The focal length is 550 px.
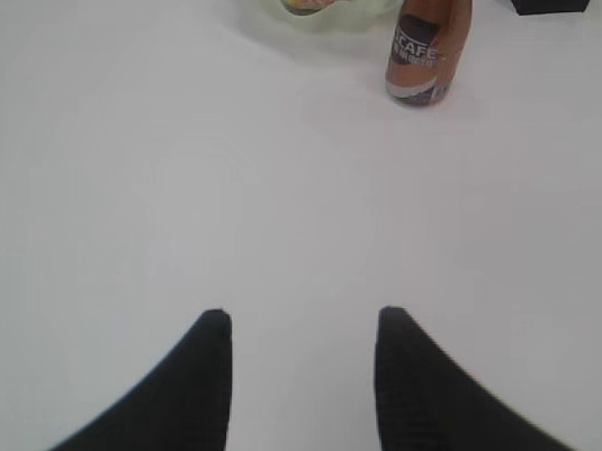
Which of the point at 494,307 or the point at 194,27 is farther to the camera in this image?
the point at 194,27

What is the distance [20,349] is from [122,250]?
0.278 feet

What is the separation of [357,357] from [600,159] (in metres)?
0.26

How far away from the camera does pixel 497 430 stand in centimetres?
7.6

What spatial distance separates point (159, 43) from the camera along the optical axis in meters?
0.50

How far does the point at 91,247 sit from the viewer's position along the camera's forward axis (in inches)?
14.94

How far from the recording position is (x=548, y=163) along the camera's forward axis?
439 millimetres

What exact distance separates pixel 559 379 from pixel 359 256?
14.2cm

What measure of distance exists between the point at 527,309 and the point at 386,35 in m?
0.28

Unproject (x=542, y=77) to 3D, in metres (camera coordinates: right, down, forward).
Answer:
(0.214, -0.132, 0.492)

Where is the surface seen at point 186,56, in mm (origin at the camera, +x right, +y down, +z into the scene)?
(-102, -151, 488)

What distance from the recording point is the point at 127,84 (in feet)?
1.53

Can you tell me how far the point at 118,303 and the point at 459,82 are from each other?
33.5 cm

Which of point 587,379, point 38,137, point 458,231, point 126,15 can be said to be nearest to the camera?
point 587,379

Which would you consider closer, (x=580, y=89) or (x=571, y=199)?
(x=571, y=199)

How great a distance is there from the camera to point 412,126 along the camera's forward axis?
454mm

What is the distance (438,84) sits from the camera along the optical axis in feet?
1.46

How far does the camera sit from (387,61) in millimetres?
495

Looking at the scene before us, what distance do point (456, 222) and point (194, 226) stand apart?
18.9 centimetres

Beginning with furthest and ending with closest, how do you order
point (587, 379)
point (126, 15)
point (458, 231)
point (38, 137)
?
point (126, 15) > point (38, 137) > point (458, 231) > point (587, 379)

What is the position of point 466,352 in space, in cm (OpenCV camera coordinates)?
(10.3, 7.9, 35.1)

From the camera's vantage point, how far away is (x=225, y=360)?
11.0cm

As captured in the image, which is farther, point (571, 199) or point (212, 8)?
point (212, 8)
